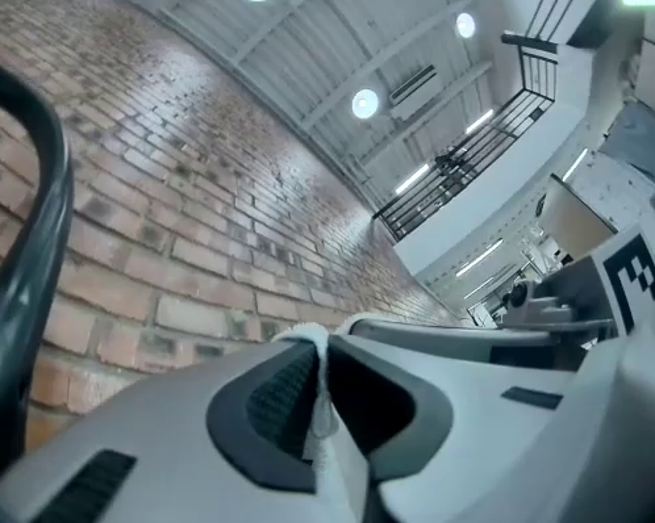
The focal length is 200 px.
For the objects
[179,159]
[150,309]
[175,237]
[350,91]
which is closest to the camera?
[150,309]

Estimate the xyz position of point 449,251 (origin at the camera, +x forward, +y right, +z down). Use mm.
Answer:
(2830, 1894, -110)

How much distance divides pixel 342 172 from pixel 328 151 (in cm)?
68.2

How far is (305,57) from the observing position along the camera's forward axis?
8.636ft

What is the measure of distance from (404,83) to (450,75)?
173.6 cm

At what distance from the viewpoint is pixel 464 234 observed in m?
2.635

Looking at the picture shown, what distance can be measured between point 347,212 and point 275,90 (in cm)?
332.8

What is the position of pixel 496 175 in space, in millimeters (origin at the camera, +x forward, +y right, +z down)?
(2413, 2721, -1272)

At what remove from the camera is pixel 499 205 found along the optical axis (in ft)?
7.702

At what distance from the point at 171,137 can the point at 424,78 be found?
5678 mm

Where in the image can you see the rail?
[28,230]

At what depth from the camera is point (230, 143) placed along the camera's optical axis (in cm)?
71.7

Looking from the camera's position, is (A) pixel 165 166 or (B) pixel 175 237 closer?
(B) pixel 175 237

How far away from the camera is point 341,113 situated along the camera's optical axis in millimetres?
3806

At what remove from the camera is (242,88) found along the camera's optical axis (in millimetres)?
1954

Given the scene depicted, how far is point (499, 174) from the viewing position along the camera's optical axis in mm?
2390

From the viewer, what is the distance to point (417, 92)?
11.645ft

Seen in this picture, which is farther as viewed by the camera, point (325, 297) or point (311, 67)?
point (311, 67)
